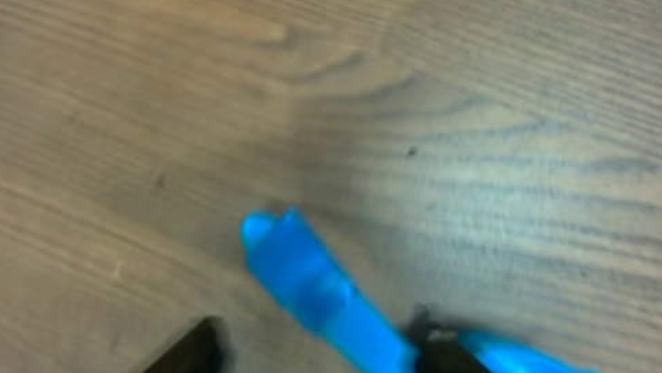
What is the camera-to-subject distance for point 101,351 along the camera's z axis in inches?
8.71

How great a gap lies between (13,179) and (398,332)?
212 millimetres

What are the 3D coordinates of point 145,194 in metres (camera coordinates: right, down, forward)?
(-0.094, 0.004, 0.225)

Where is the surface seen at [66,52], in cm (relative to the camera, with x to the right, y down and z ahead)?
(-14.0, -7.1, 23.4)

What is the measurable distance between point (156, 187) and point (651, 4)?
0.257m

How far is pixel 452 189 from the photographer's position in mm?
213

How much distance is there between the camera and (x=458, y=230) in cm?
21.1

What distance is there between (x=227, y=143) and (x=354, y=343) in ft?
0.373

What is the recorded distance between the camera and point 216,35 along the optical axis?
0.228 metres

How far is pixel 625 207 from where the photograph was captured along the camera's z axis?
0.206 m

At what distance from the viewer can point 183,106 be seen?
22.7 centimetres

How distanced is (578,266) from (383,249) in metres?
0.090

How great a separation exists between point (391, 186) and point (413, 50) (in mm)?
68

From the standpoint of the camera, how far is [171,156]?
0.740ft

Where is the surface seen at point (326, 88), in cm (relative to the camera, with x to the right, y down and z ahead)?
(-0.2, -4.8, 22.2)

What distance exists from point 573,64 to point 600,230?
8.0 cm

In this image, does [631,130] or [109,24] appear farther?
[109,24]

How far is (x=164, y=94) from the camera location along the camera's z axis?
0.228 m

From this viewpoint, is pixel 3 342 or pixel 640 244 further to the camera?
pixel 3 342

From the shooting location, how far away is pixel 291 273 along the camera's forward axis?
0.698 ft
